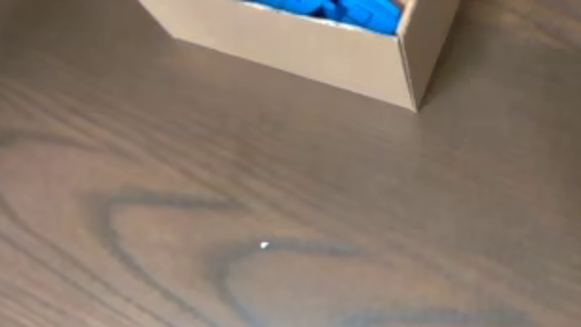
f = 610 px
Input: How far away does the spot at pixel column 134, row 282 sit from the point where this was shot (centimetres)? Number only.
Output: 42.5
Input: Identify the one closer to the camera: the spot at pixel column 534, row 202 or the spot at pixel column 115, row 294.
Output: spot at pixel column 534, row 202
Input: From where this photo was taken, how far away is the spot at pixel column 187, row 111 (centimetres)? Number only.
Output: 45.5
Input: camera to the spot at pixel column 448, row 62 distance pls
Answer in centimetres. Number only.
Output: 41.2
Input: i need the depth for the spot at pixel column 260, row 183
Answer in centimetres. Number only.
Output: 42.2
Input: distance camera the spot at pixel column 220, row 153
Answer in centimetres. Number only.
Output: 43.8
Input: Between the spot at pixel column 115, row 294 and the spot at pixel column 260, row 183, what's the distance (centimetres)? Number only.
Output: 12.0
